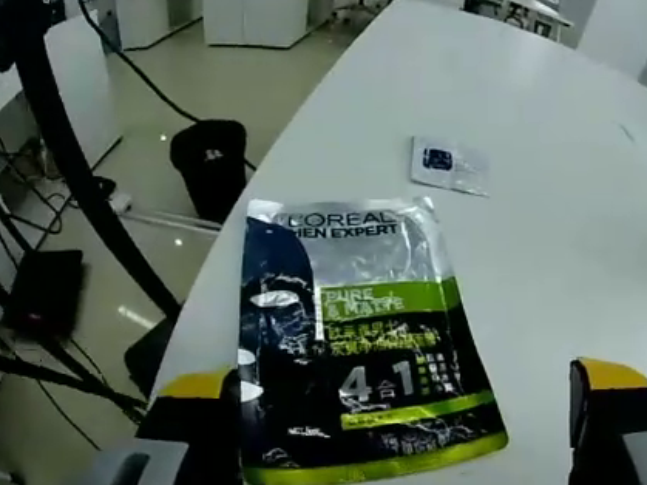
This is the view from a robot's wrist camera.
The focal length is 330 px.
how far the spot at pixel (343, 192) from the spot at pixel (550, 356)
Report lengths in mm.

161

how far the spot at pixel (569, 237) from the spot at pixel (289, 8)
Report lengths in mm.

2423

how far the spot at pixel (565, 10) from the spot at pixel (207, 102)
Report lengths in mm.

2837

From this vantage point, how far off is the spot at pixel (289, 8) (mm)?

1898

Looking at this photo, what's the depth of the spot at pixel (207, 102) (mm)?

1668

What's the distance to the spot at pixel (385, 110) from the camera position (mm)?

280

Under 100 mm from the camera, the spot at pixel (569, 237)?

No

